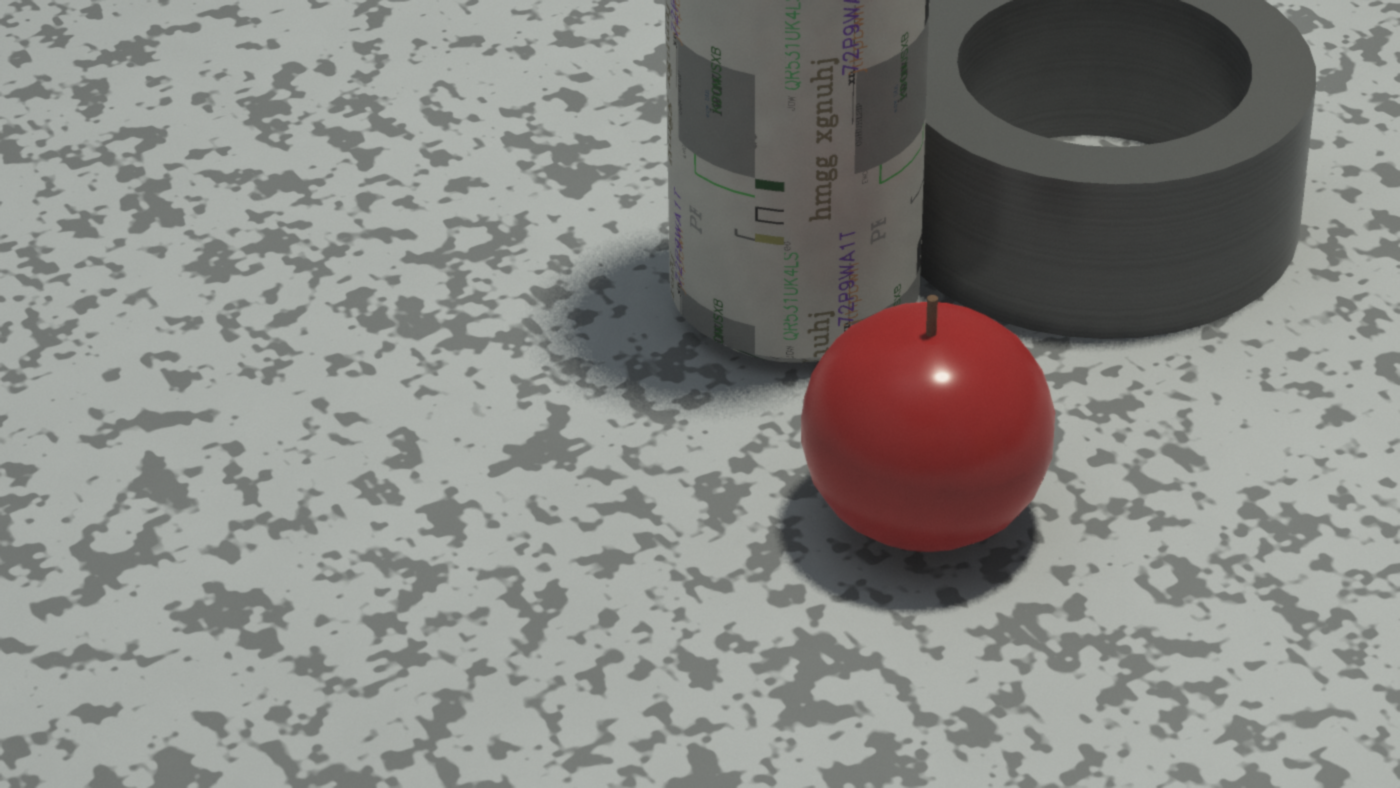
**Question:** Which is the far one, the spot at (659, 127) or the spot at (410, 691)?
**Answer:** It would be the spot at (659, 127).

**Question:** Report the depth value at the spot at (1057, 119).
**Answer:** 1.008 m from the camera.

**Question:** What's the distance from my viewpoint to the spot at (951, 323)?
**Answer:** It's 0.855 m away.

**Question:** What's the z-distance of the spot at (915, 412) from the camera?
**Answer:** 0.839 m.

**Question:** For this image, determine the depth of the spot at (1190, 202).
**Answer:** The camera is 0.917 m from the spot at (1190, 202).

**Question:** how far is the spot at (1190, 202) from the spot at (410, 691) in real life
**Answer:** About 0.234 m.

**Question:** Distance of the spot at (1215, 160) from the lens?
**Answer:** Roughly 0.918 m from the viewpoint.

